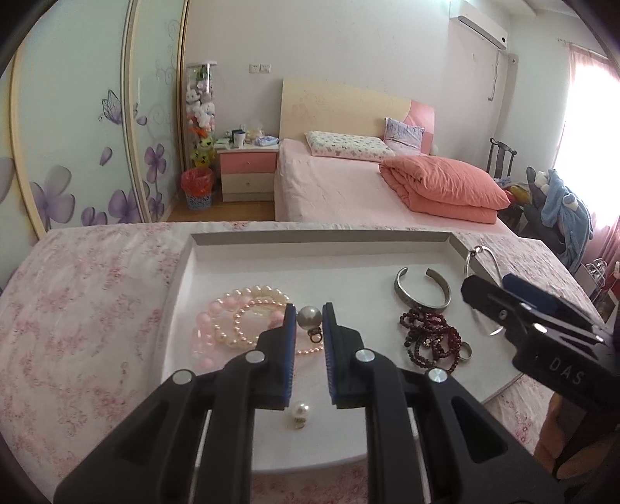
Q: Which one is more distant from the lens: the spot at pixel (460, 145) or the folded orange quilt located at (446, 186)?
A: The spot at pixel (460, 145)
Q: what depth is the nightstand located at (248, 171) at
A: 1.721m
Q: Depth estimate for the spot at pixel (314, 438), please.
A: 0.120m
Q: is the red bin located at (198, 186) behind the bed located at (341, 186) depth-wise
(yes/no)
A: Yes
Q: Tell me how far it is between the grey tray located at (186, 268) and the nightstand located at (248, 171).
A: 1.688m
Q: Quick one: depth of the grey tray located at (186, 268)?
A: 0.201m
